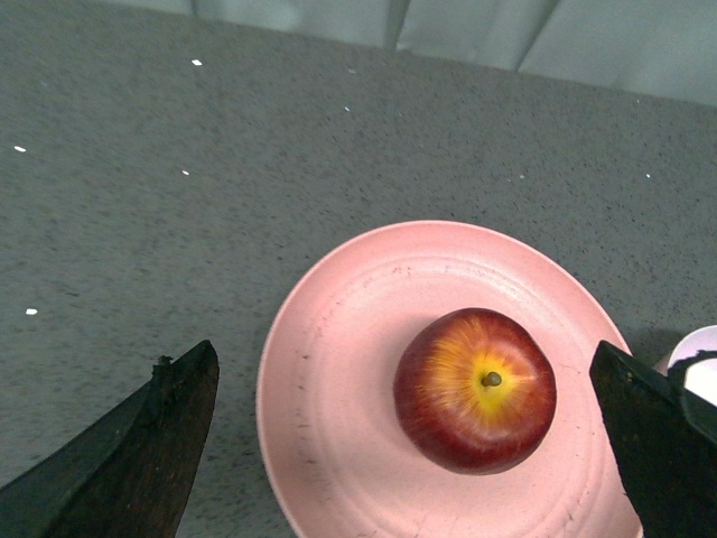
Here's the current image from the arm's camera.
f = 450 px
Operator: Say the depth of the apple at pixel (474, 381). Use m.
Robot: roughly 0.203 meters
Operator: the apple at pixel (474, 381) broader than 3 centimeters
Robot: yes
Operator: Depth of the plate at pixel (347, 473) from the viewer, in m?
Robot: roughly 0.243 meters
